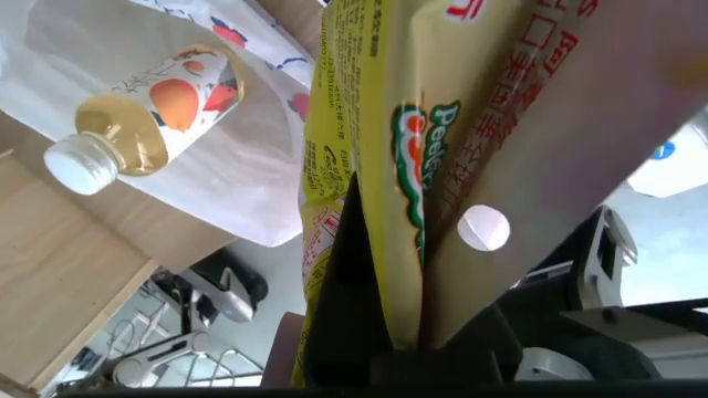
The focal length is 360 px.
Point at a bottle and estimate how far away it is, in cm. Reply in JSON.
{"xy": [141, 122], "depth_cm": 26.1}
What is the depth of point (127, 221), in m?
0.612
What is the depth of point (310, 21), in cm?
30.6
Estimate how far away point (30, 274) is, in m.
0.553
